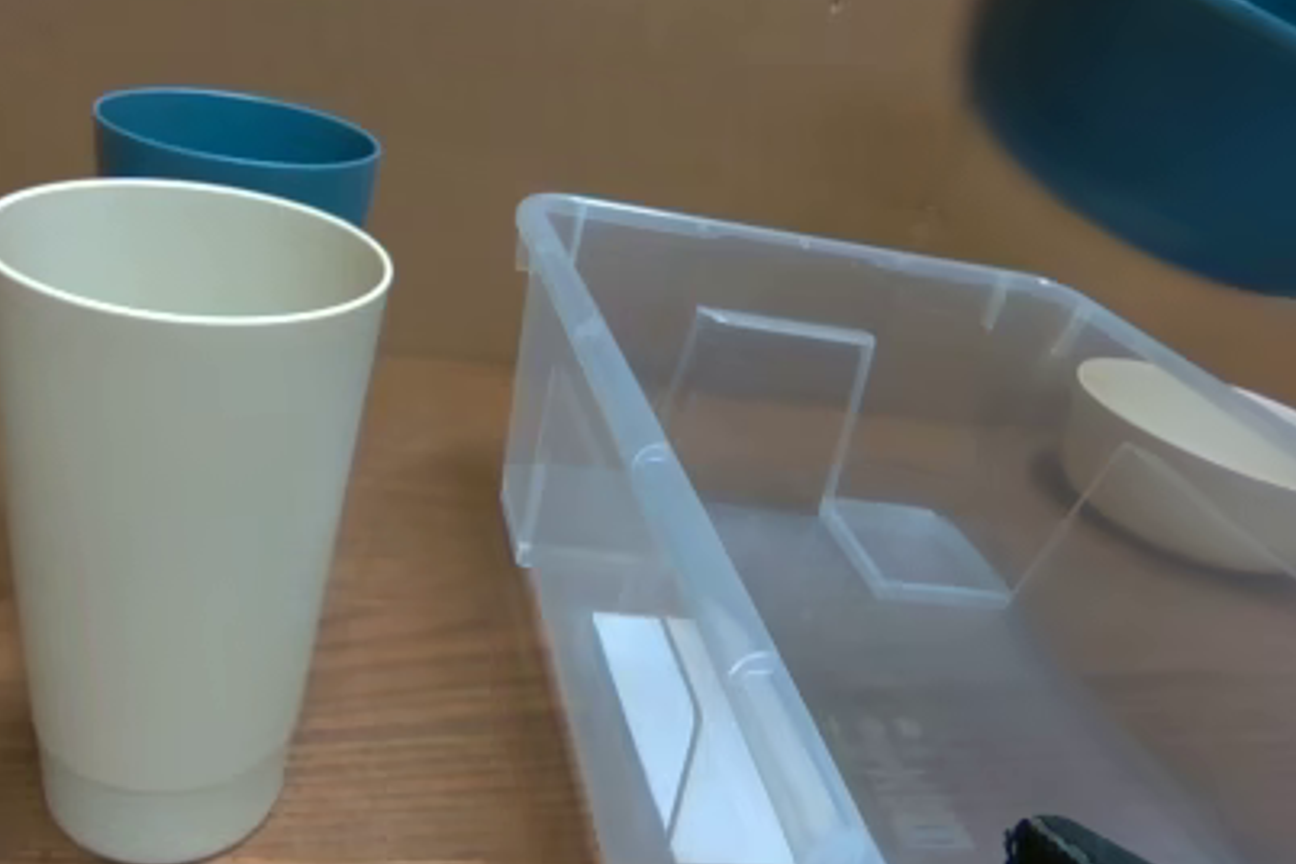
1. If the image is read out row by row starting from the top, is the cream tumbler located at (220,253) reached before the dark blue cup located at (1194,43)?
no
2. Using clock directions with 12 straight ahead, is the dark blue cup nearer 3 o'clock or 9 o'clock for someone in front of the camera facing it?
9 o'clock
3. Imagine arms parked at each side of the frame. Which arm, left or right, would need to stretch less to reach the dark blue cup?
right
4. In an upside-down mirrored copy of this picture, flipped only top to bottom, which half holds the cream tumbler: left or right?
left
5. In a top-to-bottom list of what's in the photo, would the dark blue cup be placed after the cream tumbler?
no
